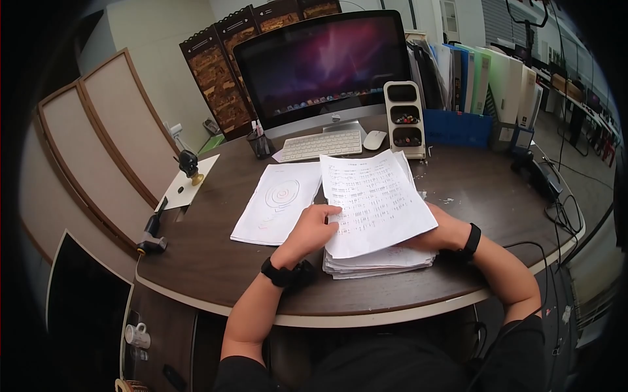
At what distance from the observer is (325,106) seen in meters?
0.953

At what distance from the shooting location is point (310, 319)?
1.074 feet

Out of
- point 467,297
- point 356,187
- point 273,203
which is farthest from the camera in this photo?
point 273,203

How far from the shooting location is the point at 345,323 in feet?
1.032

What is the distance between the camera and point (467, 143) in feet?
1.751

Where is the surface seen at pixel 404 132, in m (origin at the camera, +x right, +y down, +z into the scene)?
(0.253, -0.216, 0.566)

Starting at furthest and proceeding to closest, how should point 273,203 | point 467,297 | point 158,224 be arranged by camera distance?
point 158,224, point 273,203, point 467,297

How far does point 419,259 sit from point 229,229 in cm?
47.4

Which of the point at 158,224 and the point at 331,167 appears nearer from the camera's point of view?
the point at 331,167

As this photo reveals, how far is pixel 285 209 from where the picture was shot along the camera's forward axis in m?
0.516

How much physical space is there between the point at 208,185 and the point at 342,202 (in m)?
0.569

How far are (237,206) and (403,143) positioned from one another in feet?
1.681

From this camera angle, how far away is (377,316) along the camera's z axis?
0.307 metres

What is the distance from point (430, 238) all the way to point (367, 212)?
140 mm

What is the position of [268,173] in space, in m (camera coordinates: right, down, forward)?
(-0.179, -0.093, 0.635)

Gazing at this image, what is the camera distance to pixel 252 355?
0.263 m

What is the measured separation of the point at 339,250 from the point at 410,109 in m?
0.509

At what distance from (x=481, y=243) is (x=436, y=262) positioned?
107 mm

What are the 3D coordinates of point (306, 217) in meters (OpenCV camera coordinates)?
(-0.029, 0.026, 0.335)

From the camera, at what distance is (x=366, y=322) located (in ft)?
1.020

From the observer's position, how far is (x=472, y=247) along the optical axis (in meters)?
0.259

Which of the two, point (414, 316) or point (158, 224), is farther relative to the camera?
point (158, 224)
